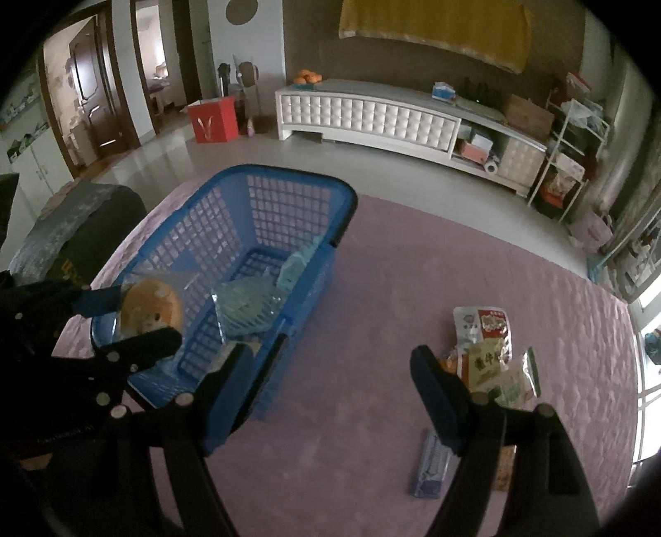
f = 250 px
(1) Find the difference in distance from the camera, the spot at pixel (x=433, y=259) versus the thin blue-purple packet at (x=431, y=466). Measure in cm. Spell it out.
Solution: Seventeen centimetres
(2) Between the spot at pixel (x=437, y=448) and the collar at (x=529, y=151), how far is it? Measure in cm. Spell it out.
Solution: Not in this picture
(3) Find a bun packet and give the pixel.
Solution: (x=150, y=307)
